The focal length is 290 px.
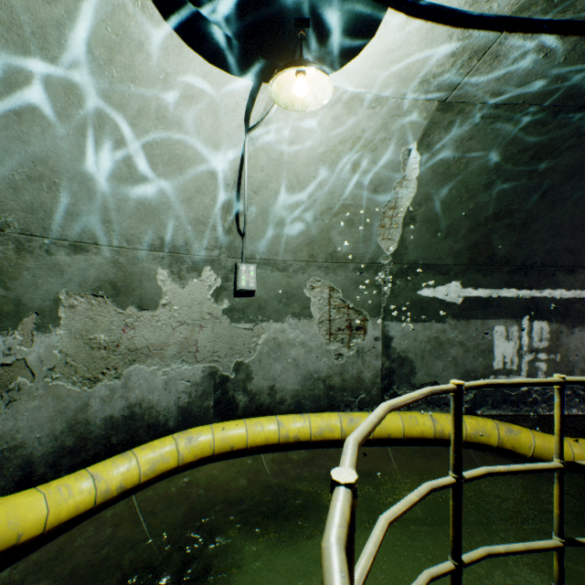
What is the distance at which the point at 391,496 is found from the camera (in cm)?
374

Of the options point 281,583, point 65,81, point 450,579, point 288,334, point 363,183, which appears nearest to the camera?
point 450,579

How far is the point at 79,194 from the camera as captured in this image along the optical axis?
9.64 ft

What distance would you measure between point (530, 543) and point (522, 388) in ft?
13.7

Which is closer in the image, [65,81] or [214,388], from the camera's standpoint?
[65,81]

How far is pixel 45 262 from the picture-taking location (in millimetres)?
2895

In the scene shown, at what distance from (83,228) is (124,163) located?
810 millimetres

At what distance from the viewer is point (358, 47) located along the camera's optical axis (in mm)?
2400

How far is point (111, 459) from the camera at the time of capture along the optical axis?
3.27m

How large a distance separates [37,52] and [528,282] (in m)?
6.68

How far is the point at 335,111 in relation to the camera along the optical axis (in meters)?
3.27

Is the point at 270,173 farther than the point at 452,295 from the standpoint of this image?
No

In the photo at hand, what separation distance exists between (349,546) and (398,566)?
318 cm

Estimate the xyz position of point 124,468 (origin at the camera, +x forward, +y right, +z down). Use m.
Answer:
(3.23, -1.85, 1.94)

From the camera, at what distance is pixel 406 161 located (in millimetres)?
3910

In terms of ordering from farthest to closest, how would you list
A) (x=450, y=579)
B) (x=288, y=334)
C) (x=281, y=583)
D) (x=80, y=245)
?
(x=288, y=334), (x=80, y=245), (x=281, y=583), (x=450, y=579)

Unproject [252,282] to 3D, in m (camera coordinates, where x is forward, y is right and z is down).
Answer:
(4.28, -0.58, -0.14)

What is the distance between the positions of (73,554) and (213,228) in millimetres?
3658

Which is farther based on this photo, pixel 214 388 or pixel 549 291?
pixel 549 291

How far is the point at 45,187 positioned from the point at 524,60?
440cm

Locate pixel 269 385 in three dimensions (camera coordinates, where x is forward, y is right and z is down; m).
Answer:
(4.61, -0.37, 1.46)

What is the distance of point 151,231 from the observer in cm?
359

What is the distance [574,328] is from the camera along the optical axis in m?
5.03
